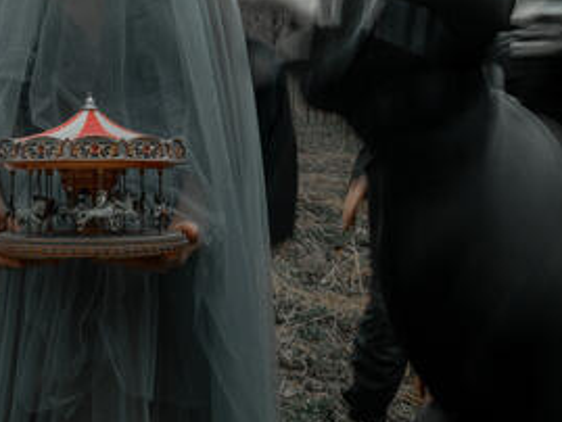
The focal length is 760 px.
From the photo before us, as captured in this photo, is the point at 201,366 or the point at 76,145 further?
the point at 201,366

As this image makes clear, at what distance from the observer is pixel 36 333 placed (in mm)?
1768

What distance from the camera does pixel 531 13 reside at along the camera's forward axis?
1.72m

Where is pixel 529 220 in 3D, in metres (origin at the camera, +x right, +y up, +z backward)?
(0.39, -0.01, -1.38)

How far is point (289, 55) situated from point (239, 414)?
0.88 metres

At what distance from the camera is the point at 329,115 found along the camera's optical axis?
153 centimetres

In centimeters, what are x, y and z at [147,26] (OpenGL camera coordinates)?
(-32, 45, -180)

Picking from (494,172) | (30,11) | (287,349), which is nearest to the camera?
(494,172)

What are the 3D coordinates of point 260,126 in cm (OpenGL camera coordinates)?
(-6, 23, -213)

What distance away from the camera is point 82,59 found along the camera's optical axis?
1.77 m

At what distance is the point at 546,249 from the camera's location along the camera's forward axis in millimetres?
1367

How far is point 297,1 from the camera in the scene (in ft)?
4.86

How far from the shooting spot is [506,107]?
1.50 m

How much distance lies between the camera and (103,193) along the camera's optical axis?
1648mm

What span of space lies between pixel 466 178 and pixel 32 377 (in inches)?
42.3

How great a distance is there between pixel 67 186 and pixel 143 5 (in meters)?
0.49

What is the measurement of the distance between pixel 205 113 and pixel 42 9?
47cm

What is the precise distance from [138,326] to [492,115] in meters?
0.90

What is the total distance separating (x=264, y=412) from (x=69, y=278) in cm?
57

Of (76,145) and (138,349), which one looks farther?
(138,349)

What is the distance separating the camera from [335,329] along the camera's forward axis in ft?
16.3

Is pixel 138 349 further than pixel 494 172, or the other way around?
pixel 138 349

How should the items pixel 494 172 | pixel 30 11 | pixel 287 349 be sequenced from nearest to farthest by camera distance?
1. pixel 494 172
2. pixel 30 11
3. pixel 287 349
